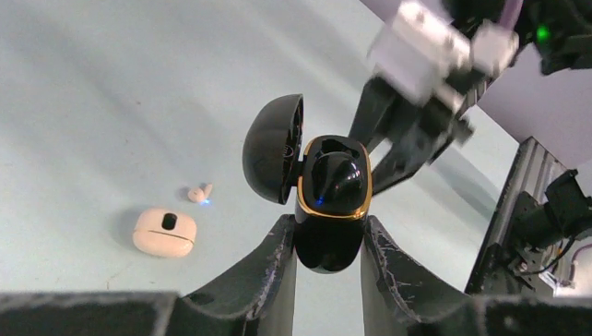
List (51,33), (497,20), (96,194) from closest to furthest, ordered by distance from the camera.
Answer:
(497,20) < (96,194) < (51,33)

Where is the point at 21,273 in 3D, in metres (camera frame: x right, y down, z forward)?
(-0.218, 0.085, 0.338)

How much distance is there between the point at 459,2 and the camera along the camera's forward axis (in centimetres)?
25.3

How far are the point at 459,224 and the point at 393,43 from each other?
0.458 meters

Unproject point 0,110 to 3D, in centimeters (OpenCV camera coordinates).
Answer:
(-28.2, -5.5, 40.9)

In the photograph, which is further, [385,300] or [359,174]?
[359,174]

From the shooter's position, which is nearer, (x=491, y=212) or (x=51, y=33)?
(x=51, y=33)

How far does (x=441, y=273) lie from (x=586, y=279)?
0.334 m

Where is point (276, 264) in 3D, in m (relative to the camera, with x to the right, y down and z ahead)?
(-0.005, 0.026, 0.107)

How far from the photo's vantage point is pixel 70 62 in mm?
472

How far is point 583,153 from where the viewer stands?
0.803m

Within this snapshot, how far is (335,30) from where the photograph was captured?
2.454 feet

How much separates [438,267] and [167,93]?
0.415 meters

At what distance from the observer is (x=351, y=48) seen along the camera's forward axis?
0.737 meters

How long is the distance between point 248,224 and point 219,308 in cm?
36.7

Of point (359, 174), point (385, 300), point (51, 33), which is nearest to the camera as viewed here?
point (385, 300)

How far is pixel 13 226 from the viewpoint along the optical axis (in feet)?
1.166

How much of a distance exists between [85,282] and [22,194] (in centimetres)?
9.8

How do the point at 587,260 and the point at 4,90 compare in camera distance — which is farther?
the point at 587,260

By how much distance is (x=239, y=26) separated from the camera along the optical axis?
0.636m

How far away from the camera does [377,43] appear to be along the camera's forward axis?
210 millimetres

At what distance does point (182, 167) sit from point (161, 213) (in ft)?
0.249

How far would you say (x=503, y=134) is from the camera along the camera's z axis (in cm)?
80.4
